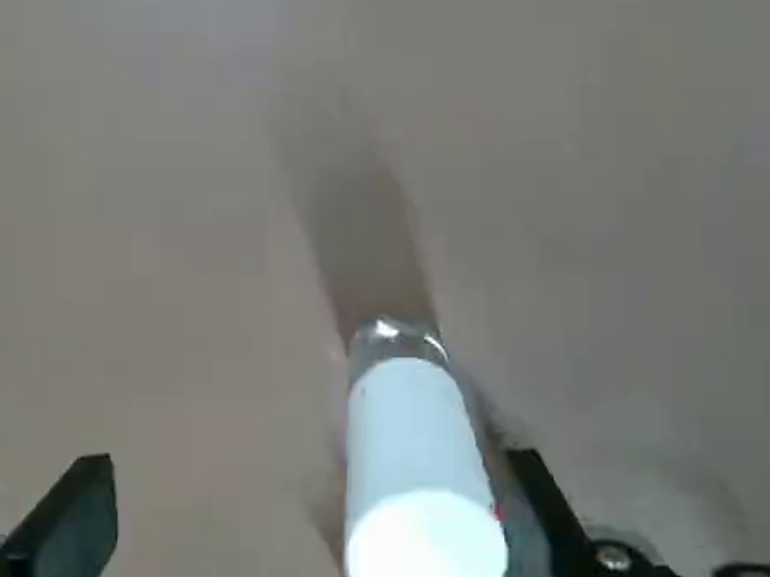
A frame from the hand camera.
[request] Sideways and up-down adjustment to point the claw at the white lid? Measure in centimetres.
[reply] right by 3.5 / down by 6.9
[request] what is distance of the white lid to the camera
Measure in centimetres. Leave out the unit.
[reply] 23.0
